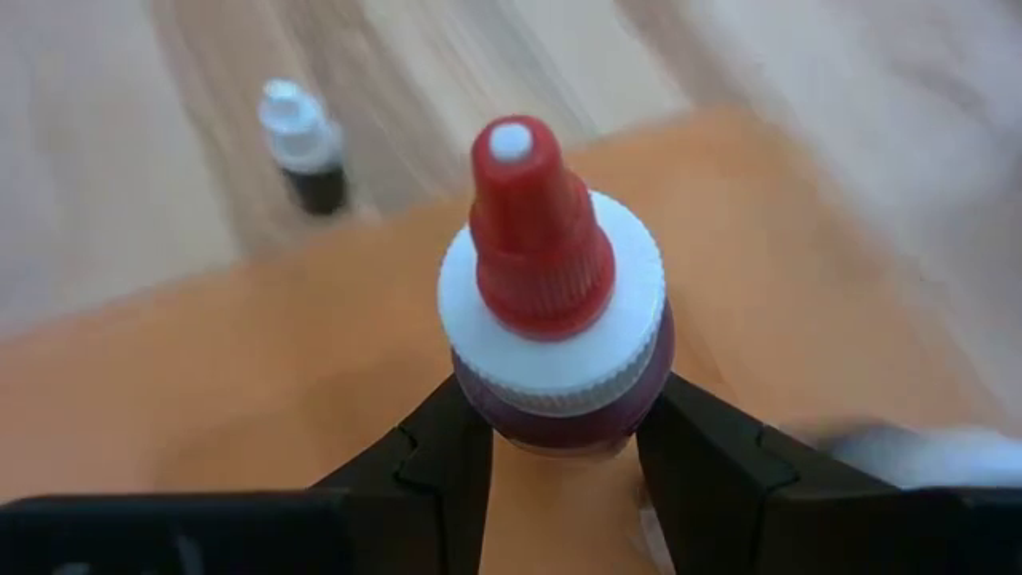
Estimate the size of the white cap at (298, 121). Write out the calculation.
True size: about 2.5 cm
Endpoints: (285, 80), (315, 171)
Size in the image = sqrt((315 - 285)^2 + (171 - 80)^2) = 96 px
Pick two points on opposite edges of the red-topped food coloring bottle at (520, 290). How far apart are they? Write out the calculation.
True size: about 3.0 cm
Endpoints: (440, 305), (661, 265)
Size in the image = sqrt((661 - 440)^2 + (305 - 265)^2) = 225 px
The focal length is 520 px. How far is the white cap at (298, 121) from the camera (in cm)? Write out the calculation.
Depth = focal length * true size / size in the image = 520 * 2.5 / 96 = 13.5 cm
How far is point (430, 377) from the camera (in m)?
0.16
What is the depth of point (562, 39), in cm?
21.4
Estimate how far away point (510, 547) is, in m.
0.14
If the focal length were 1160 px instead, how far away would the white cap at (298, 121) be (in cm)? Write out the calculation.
Depth = focal length * true size / size in the image = 1160 * 2.5 / 96 = 30.2 cm
